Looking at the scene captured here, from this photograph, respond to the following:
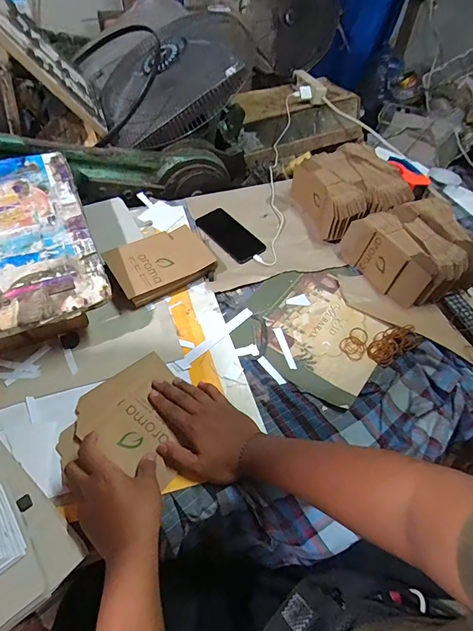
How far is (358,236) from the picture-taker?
816 mm

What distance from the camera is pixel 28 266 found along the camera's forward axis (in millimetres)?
639

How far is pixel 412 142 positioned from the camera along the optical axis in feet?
7.395

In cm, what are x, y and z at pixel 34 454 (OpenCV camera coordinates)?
(-29.0, 20.0, 56.5)

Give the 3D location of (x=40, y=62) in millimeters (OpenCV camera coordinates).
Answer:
(-398, -511, 795)

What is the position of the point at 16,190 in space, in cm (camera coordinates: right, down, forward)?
(-41.5, -23.6, 73.9)

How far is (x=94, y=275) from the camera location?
2.104 ft

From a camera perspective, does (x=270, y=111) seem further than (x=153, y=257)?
Yes

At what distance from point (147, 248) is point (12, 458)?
43.3 centimetres

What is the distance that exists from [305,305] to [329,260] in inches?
5.24

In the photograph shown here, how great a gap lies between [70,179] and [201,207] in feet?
0.969

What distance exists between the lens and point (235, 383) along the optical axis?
65.8 cm

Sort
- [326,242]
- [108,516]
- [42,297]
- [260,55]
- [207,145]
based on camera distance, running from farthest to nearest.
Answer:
[260,55]
[207,145]
[326,242]
[42,297]
[108,516]

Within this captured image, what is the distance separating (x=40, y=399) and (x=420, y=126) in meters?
2.475

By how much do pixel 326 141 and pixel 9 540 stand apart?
1.483 m

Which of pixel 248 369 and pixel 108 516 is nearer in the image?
pixel 108 516

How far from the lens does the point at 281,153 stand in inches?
55.74

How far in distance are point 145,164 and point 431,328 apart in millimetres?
727

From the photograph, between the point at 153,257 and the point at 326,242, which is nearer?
the point at 153,257

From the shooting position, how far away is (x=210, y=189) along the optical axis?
1.020 metres

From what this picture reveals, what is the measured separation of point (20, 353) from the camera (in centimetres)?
66.9

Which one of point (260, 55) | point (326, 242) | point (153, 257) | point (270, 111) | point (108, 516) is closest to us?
point (108, 516)

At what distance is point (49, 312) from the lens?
59.4 cm
